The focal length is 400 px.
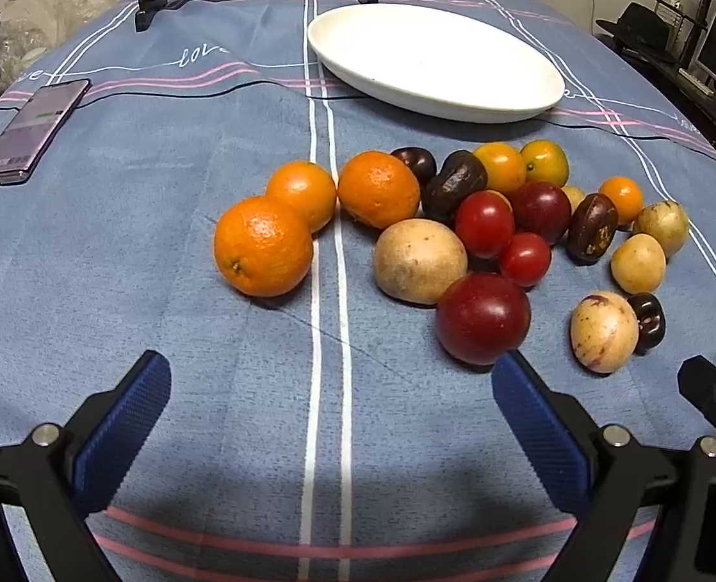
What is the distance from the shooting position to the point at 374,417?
0.15 m

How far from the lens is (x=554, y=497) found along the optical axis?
2.83 inches

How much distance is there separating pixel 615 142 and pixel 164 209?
38.7cm

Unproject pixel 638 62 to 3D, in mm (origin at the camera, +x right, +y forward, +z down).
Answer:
(984, 910, -721)

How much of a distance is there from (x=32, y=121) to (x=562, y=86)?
19.63 inches

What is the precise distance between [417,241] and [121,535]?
0.581ft

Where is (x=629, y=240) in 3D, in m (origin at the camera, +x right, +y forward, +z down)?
(0.164, 0.195, -0.024)

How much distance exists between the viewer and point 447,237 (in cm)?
17.9

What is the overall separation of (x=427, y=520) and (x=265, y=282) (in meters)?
0.12

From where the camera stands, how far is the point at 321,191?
0.627ft

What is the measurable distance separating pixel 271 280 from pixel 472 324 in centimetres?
8.5

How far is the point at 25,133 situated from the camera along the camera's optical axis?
0.23 meters

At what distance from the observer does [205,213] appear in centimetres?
21.0

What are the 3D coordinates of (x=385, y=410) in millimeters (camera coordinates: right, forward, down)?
(12, 158, 50)

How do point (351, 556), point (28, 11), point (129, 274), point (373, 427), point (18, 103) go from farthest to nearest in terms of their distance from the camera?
point (28, 11)
point (18, 103)
point (129, 274)
point (373, 427)
point (351, 556)

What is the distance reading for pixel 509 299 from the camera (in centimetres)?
15.2

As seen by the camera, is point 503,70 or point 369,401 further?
point 503,70

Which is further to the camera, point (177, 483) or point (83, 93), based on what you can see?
point (83, 93)

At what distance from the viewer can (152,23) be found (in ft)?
1.29

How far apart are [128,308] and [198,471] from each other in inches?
3.52

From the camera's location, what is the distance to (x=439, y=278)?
17.5 centimetres

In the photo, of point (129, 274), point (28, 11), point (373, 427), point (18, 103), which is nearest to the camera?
point (373, 427)
